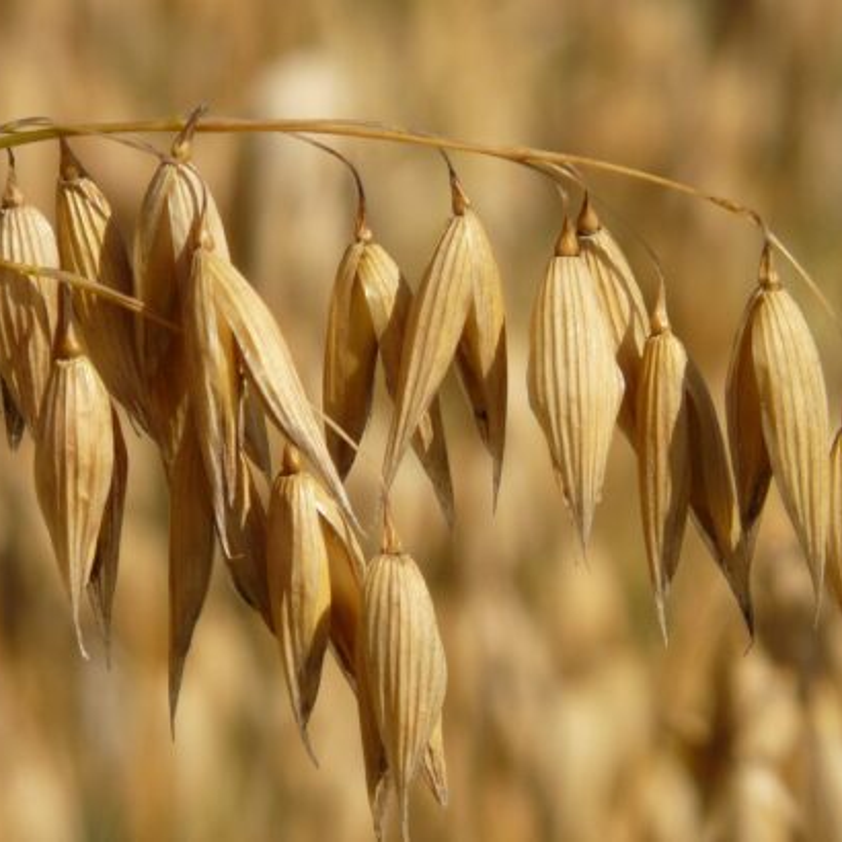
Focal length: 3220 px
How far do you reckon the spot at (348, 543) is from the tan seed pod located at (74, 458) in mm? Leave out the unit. 22
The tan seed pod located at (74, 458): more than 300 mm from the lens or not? no
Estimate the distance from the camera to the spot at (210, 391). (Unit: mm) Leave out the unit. 211
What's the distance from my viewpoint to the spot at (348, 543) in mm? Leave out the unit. 226
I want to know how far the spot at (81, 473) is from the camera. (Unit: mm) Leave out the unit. 216
